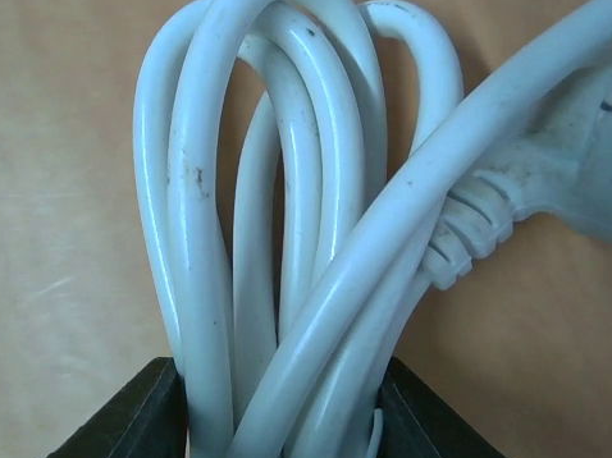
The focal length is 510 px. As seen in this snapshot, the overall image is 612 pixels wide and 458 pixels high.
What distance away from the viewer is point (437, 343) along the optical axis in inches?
3.95

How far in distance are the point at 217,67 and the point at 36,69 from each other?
5.8 cm

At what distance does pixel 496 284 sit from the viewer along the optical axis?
0.100m

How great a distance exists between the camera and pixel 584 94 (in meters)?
0.078

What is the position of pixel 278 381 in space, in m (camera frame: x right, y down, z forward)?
(-0.004, 0.022, 0.074)

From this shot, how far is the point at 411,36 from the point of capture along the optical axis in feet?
0.288

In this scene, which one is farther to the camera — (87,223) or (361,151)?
(87,223)

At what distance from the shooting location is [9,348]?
10.3 centimetres

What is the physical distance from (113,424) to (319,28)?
70 millimetres

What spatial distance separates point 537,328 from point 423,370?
2.3cm

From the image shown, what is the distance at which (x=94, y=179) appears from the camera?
0.104 m

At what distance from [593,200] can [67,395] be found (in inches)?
4.11

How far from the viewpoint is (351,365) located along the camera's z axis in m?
0.077

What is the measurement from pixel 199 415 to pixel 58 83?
0.076 m

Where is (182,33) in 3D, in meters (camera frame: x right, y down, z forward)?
(-0.022, -0.034, 0.086)

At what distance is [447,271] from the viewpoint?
0.267 ft

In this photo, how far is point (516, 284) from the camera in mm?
100

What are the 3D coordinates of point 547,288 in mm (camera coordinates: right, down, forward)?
(46, 11, 100)

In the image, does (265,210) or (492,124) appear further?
(265,210)

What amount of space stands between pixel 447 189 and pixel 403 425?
3.3 centimetres

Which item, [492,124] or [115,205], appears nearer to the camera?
[492,124]
